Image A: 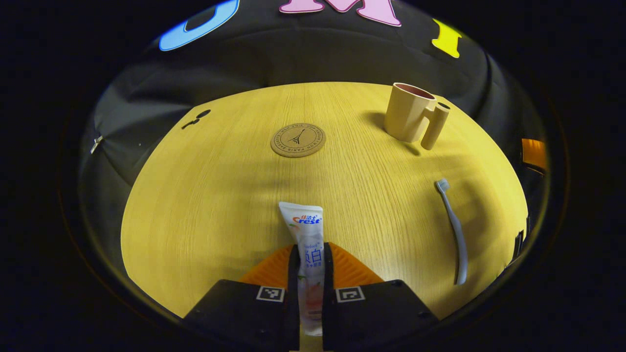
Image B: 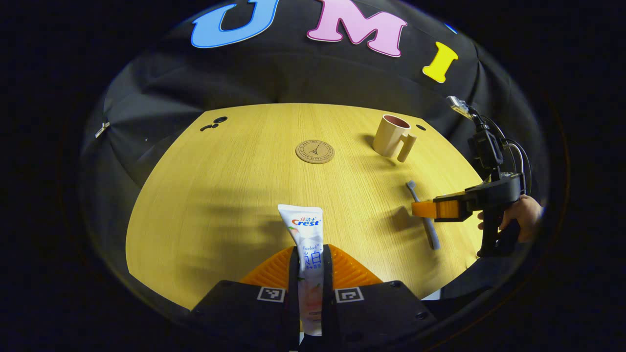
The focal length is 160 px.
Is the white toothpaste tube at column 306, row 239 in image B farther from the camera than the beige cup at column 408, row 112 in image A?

No

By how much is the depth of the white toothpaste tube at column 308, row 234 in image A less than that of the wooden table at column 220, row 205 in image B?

116 millimetres

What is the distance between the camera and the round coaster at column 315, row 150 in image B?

368 millimetres

